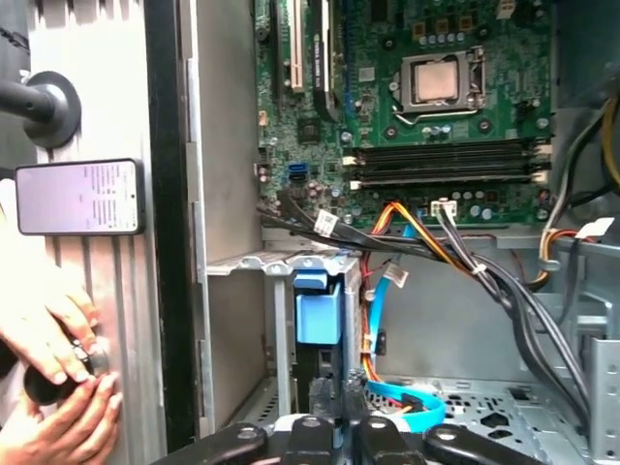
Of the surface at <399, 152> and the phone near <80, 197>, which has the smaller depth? The surface at <399, 152>
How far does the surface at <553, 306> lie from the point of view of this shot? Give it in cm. ~26.1 centimeters
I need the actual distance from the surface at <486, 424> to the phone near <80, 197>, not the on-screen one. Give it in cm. ~44.0 centimeters
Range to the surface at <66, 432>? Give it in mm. ~392 millimeters
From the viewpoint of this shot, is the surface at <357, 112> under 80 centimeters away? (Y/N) Y
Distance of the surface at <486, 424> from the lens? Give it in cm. ~29.1 centimeters
